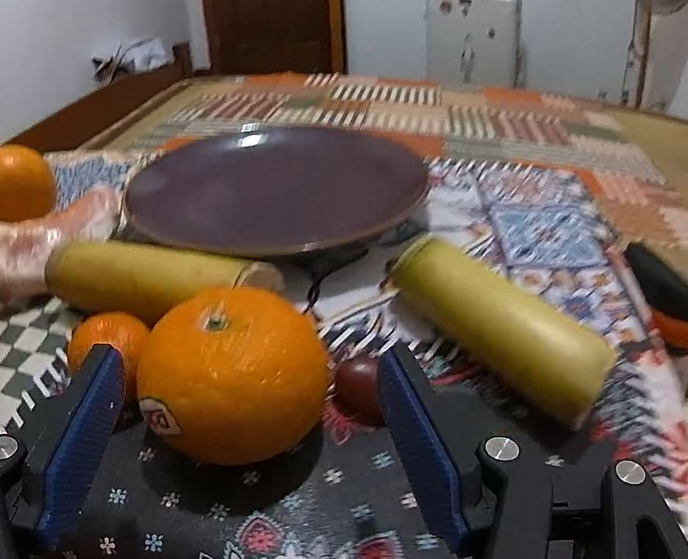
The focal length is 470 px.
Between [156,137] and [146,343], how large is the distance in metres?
0.942

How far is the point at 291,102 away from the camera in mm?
1117

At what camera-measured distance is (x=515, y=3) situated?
4.743 feet

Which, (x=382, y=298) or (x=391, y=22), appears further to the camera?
(x=391, y=22)

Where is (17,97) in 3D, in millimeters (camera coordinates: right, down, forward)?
(-1133, -642, 1287)

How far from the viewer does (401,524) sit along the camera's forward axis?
5.38 inches

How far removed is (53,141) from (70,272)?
812mm

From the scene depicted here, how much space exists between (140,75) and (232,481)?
1.238 metres

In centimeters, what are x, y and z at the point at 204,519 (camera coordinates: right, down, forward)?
(-4.1, 7.8, 13.2)

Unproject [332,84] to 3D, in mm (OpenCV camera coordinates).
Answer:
(-18, -539, 1239)

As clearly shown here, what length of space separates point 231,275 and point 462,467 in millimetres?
132

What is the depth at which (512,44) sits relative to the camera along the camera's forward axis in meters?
1.535

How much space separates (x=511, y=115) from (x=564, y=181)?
2.691 ft

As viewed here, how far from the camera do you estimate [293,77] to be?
52.05 inches

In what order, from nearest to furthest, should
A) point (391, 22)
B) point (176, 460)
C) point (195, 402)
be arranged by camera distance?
point (195, 402)
point (176, 460)
point (391, 22)

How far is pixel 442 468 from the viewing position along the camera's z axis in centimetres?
7.9

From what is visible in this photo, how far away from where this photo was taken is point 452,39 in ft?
5.233

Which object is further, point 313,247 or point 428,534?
point 313,247

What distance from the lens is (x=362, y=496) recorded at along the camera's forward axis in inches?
5.69

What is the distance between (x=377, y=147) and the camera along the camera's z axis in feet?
1.086

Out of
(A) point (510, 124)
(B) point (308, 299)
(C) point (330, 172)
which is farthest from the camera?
(A) point (510, 124)

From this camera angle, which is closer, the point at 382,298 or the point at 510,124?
the point at 382,298

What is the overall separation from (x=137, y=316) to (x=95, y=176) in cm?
23.6
